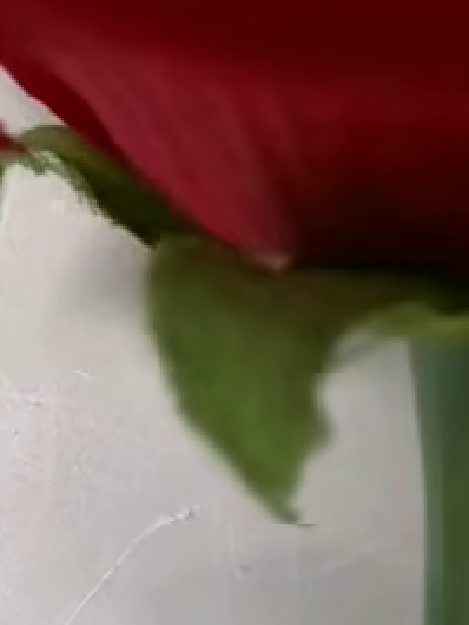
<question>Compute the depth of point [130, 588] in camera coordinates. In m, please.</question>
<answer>Approximately 0.102 metres</answer>
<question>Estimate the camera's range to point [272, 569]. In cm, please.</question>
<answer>Approximately 10.0 centimetres</answer>
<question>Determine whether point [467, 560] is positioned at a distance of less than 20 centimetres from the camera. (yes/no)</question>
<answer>Yes</answer>
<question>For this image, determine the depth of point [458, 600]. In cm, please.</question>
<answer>Approximately 9.7 centimetres</answer>
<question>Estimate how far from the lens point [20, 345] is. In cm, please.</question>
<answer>Approximately 9.7 centimetres</answer>
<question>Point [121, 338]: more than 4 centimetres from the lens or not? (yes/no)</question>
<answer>Yes</answer>
